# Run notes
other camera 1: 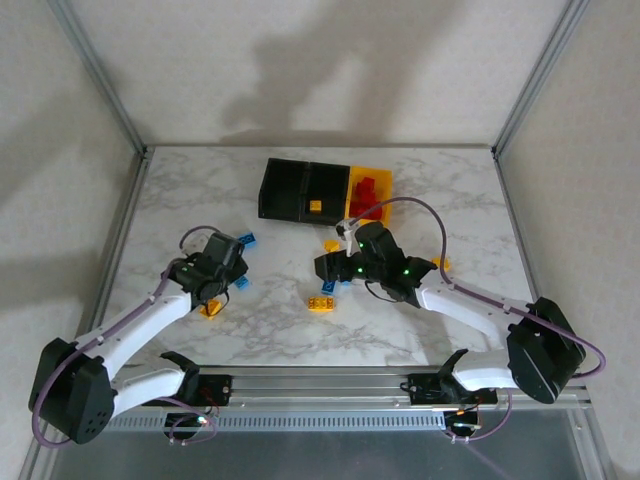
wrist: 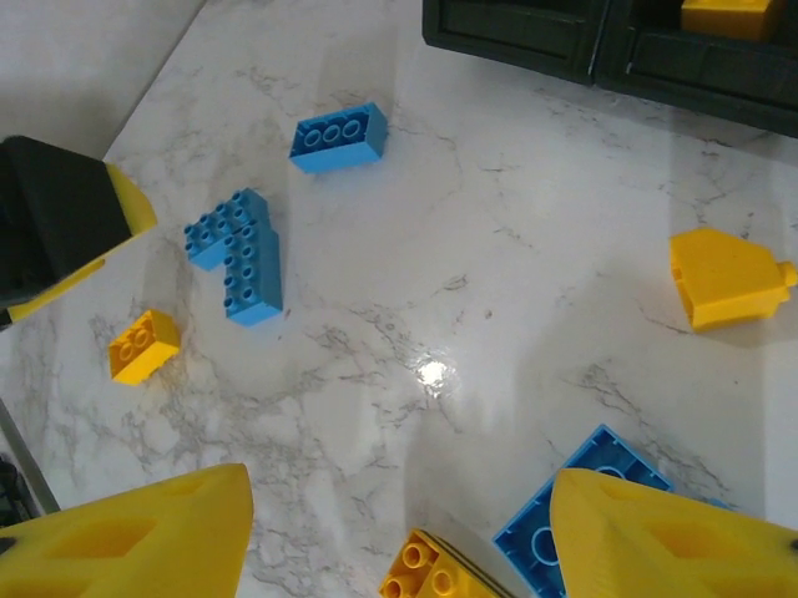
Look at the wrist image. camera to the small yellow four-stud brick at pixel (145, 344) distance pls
Approx. 342mm.
